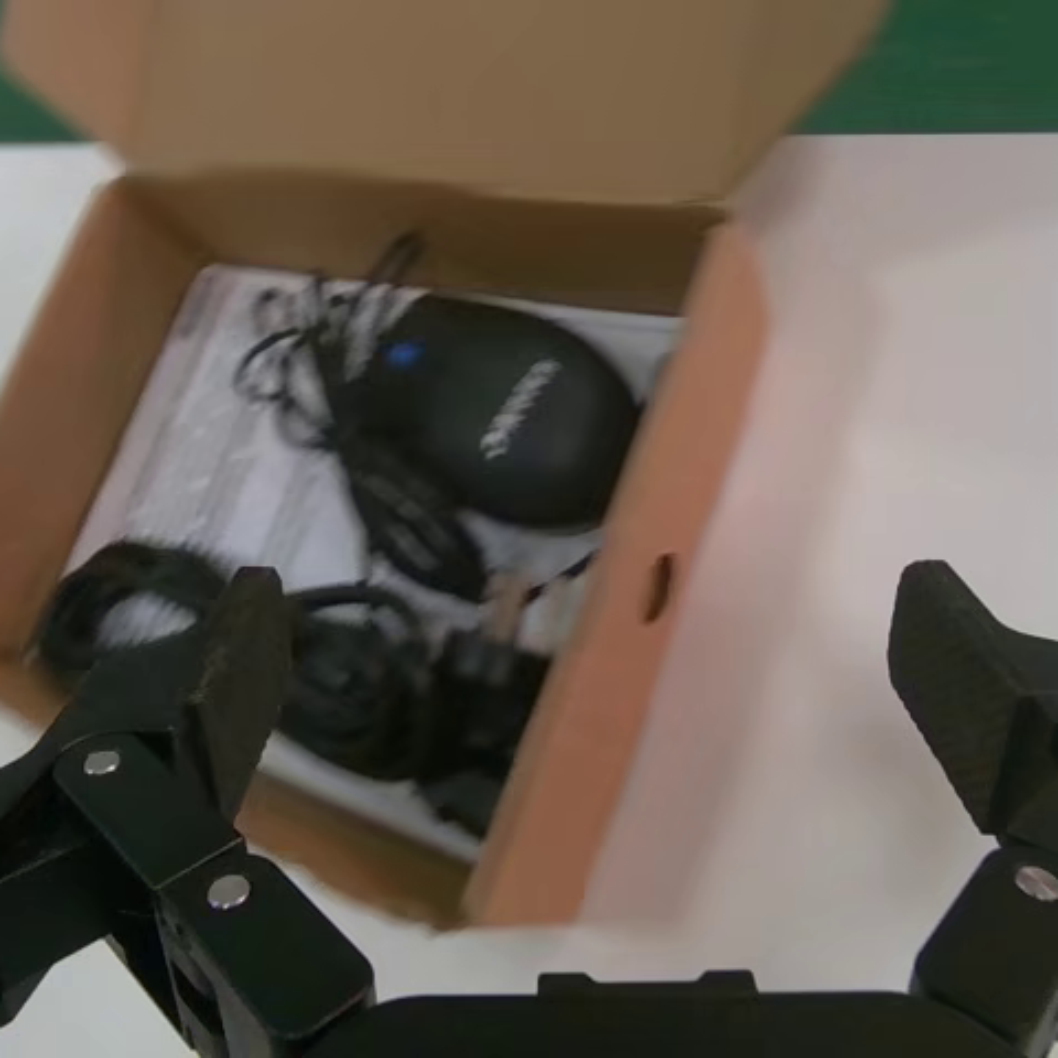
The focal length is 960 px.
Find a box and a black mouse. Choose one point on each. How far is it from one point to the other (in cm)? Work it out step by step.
Box: pixel (534, 131), depth ~ 26.5 cm
Black mouse: pixel (494, 397), depth ~ 26.4 cm
Offset in the image plane ~ 7.5 cm
Depth offset = 26.5 - 26.4 = 0.1 cm
Total distance = sqrt(offset in the image plane**2 + depth offset**2) = sqrt(7.5**2 + 0.1**2) = 7.5 cm
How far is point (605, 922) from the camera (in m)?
0.248
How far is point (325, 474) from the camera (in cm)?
32.8
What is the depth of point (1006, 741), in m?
0.113
